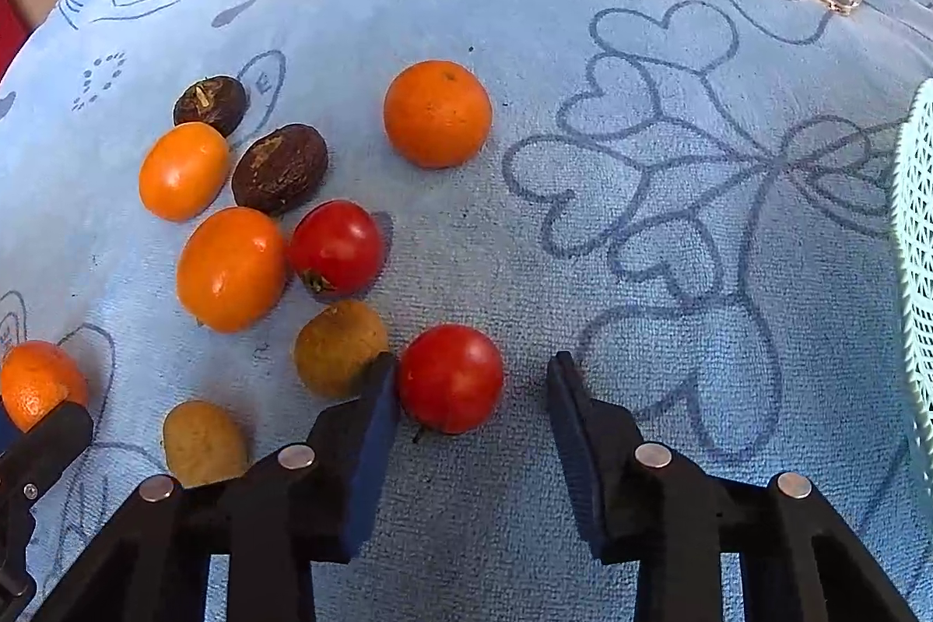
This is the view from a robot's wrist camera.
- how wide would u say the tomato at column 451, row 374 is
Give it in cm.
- 2.6 cm
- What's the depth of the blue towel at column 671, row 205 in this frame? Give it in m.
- 0.148 m
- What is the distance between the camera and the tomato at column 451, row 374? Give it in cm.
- 11.0 cm
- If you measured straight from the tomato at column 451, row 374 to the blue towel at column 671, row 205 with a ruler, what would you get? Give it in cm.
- 9.2 cm
